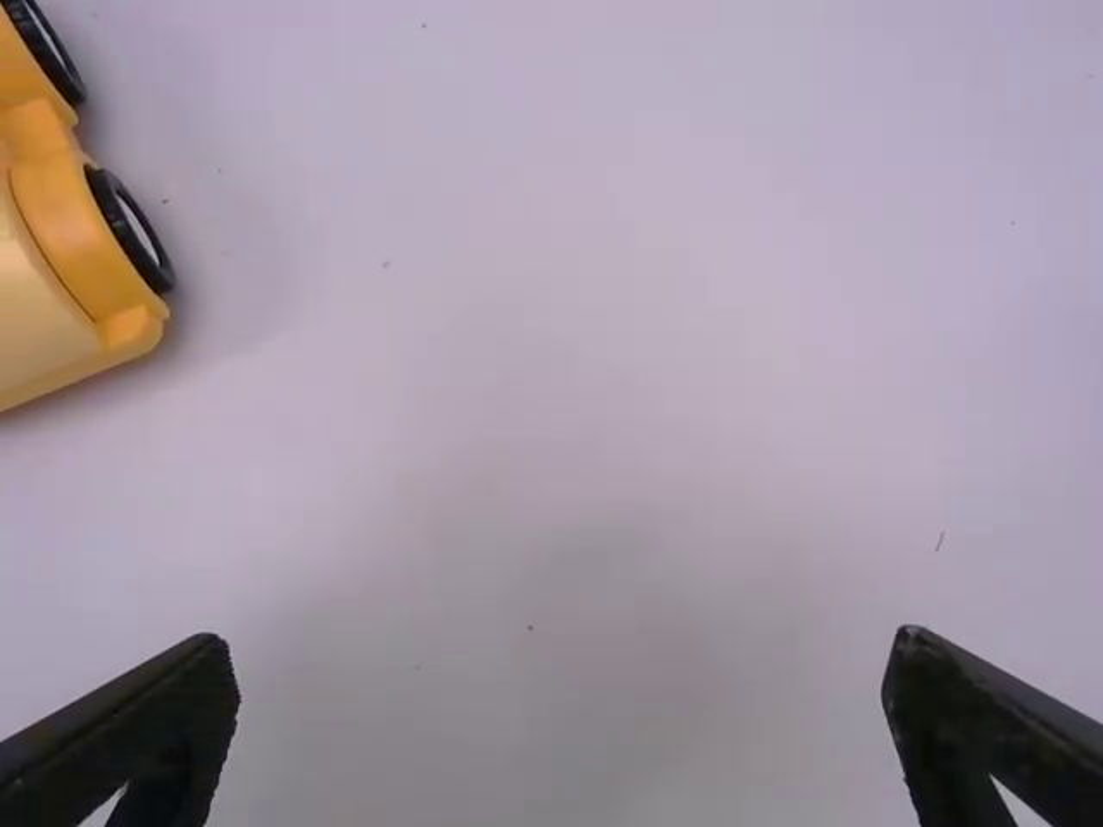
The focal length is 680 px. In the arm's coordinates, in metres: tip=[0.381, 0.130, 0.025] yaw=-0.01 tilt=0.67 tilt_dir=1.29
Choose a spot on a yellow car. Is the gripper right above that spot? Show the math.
Yellow car: at (87, 267)
Going straight down, the gripper lands at: (503, 623)
Offset right in the image ~ -0.084 m
Offset up in the image ~ 0.071 m
Image right, in the arm's axes = (cos(yaw), sin(yaw)) = (cos(-0.01), sin(-0.01)) = (1.000, -0.010)
Image up, in the arm's axes = (-sin(yaw), cos(yaw)) = (0.010, 1.000)
Move = offset right * image right + offset up * image up = -0.084 * (1.000, -0.010) + 0.071 * (0.010, 1.000) = (-0.083, 0.072) m
New position = tip + move = (0.381, 0.130) + (-0.083, 0.072) = (0.298, 0.202) m
Distance to move = sqrt((-0.083)**2 + 0.072**2) = 0.110 m
Lined up (within 0.02 m)? 0.110 >= 0.02, so no
